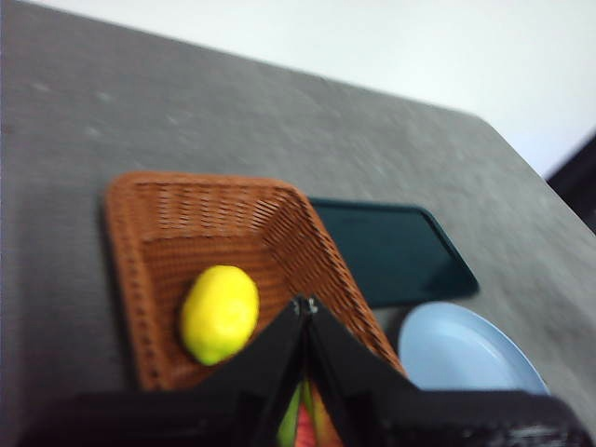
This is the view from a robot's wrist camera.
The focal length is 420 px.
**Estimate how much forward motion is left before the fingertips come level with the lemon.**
15.1 cm

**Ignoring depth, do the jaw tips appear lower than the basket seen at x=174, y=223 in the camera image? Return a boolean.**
true

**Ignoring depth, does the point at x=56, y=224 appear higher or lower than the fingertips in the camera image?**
higher

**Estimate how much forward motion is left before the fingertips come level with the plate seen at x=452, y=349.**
28.2 cm

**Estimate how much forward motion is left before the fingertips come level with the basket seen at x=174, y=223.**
25.4 cm

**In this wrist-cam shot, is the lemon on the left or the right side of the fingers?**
left

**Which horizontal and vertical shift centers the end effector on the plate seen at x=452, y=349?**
right: 16.5 cm and down: 22.7 cm

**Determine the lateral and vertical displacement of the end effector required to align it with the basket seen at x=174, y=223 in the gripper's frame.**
left: 12.1 cm and down: 6.6 cm

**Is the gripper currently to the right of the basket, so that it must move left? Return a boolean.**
true

